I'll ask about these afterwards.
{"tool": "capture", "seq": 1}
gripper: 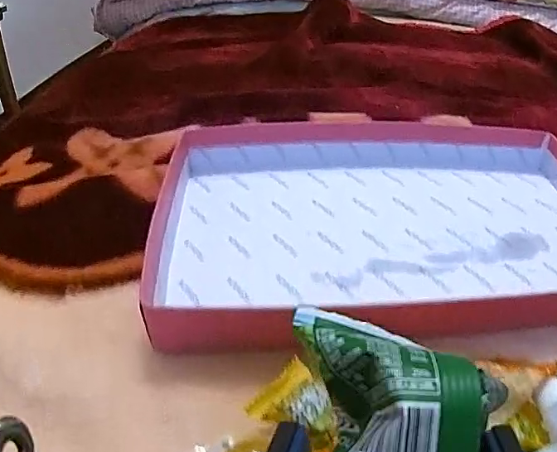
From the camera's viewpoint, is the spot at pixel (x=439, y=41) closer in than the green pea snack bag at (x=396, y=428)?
nope
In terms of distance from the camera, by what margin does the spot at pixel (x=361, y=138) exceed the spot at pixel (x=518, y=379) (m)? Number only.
0.182
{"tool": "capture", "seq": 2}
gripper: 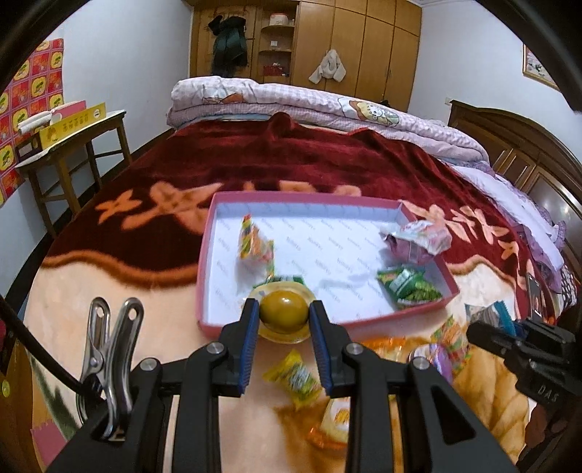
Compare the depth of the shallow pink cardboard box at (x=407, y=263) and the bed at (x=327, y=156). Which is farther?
bed
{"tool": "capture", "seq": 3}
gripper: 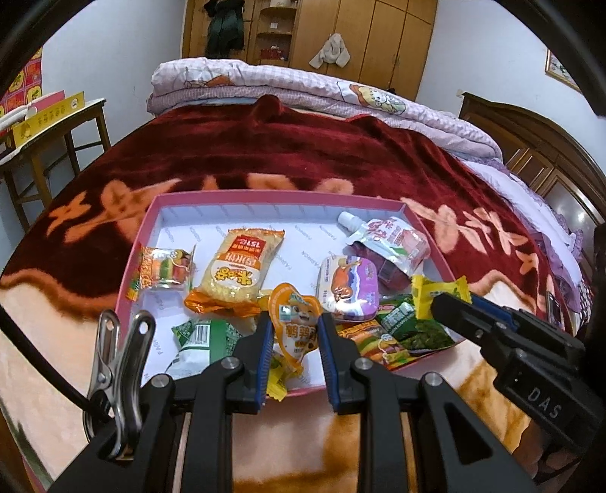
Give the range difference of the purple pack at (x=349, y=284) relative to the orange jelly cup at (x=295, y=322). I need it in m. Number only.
0.062
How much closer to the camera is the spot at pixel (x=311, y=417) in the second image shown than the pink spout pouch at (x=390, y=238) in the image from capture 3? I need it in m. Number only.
0.067
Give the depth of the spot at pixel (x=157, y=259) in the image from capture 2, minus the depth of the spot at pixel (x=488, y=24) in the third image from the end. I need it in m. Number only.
-0.677
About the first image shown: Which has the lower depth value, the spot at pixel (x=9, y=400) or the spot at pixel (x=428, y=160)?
spot at pixel (x=9, y=400)
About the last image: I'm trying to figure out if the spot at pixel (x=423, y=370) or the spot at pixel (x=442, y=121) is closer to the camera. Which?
spot at pixel (x=423, y=370)
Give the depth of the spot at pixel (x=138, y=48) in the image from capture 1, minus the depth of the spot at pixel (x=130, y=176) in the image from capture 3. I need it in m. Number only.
0.536
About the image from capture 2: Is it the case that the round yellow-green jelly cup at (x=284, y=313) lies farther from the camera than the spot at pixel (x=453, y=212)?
nope
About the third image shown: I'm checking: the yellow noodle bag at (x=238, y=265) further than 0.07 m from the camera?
yep
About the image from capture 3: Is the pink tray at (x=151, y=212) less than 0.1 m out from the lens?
nope
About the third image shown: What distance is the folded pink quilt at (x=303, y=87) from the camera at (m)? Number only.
0.741
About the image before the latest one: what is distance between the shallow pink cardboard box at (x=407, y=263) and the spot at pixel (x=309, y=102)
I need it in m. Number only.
0.909
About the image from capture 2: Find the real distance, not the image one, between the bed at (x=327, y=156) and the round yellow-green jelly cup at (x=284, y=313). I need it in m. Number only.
0.515
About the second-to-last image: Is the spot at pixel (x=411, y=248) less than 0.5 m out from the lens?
yep
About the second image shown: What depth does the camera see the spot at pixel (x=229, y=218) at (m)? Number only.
0.280
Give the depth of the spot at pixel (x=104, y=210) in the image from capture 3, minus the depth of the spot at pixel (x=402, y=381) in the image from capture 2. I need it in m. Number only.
0.156
